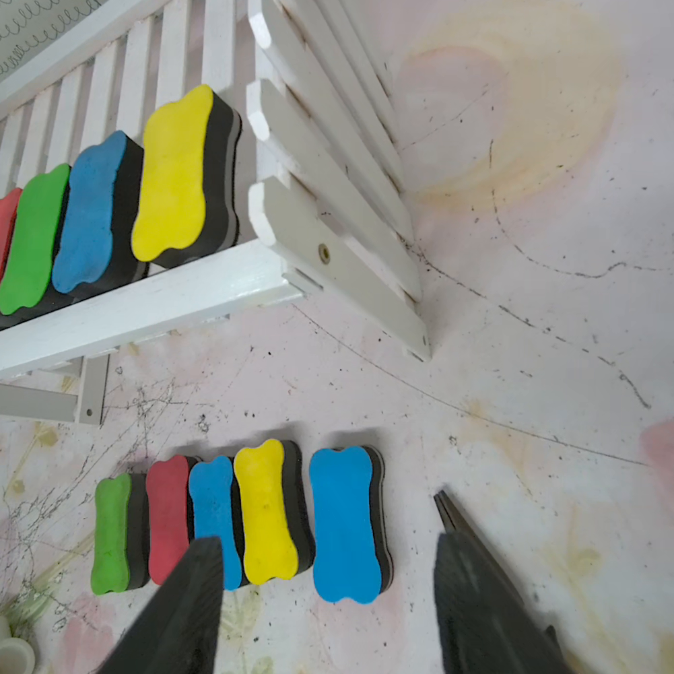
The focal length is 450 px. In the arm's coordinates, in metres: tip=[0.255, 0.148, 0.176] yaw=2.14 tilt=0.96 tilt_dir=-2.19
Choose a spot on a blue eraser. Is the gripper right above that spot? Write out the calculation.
Blue eraser: at (354, 565)
Where the gripper would land: (478, 529)
Offset right in the picture ≈ -0.060 m
Offset up in the picture ≈ -0.016 m
Picture right, in the arm's axes = (cos(yaw), sin(yaw)) = (cos(2.14), sin(2.14)) = (-0.539, 0.842)
Picture up, in the arm's axes = (-sin(yaw), cos(yaw)) = (-0.842, -0.539)
Move = offset right * picture right + offset up * picture up = -0.060 * (-0.539, 0.842) + (-0.016) * (-0.842, -0.539) = (0.046, -0.042) m
Target = tip + move = (0.255, 0.148) + (0.046, -0.042) = (0.301, 0.106) m
Distance to move = sqrt(0.046^2 + (-0.042)^2) = 0.062 m
Lined up (within 0.02 m)? 0.062 >= 0.02, so no
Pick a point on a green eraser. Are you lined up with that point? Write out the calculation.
Green eraser: at (121, 543)
Where the gripper would land: (478, 529)
Offset right in the picture ≈ -0.235 m
Offset up in the picture ≈ -0.013 m
Picture right, in the arm's axes = (cos(yaw), sin(yaw)) = (cos(2.14), sin(2.14)) = (-0.539, 0.842)
Picture up, in the arm's axes = (-sin(yaw), cos(yaw)) = (-0.842, -0.539)
Move = offset right * picture right + offset up * picture up = -0.235 * (-0.539, 0.842) + (-0.013) * (-0.842, -0.539) = (0.138, -0.191) m
Target = tip + move = (0.255, 0.148) + (0.138, -0.191) = (0.393, -0.043) m
Distance to move = sqrt(0.138^2 + (-0.191)^2) = 0.236 m
Lined up (within 0.02 m)? 0.236 >= 0.02, so no
